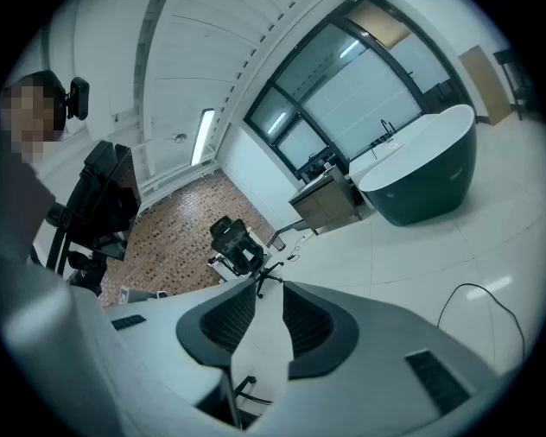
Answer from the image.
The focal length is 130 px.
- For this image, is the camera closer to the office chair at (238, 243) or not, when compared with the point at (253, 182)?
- yes
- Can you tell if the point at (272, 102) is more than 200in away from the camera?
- no
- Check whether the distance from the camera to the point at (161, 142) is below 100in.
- yes
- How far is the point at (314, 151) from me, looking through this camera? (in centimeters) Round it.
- approx. 213cm
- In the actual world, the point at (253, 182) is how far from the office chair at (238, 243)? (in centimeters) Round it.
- approx. 170cm
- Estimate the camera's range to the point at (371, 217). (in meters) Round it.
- approx. 1.38m
